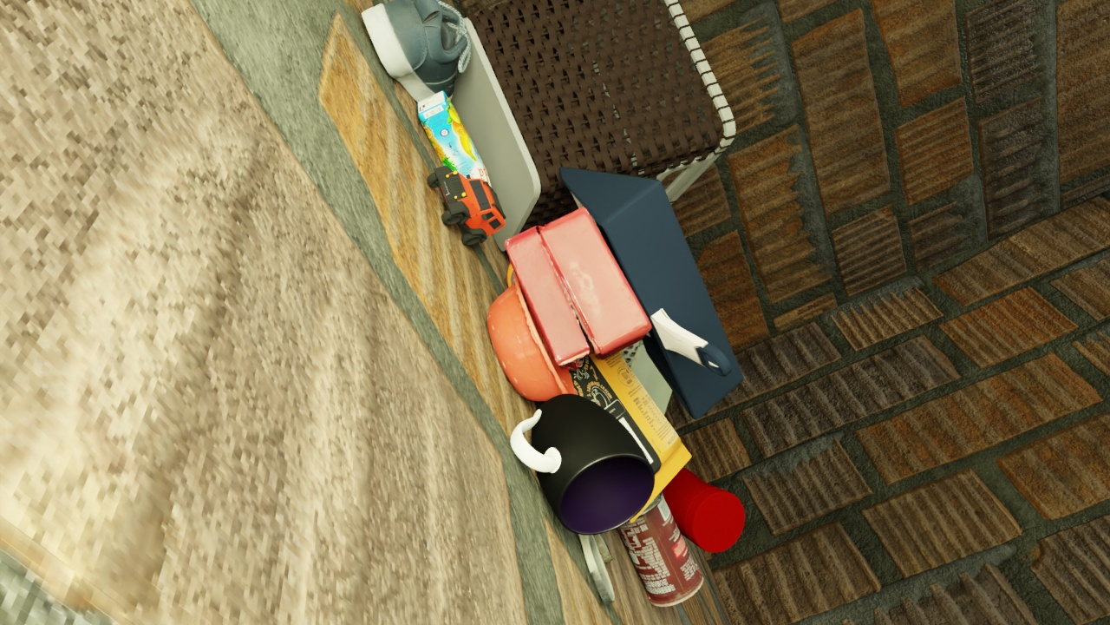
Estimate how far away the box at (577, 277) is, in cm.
73.3
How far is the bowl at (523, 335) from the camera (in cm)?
72.6
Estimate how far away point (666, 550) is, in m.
0.926
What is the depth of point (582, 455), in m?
0.597
